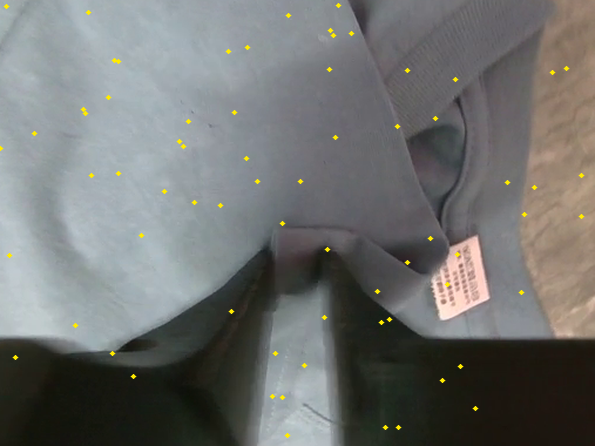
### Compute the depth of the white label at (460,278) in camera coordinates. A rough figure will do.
6 inches or so.

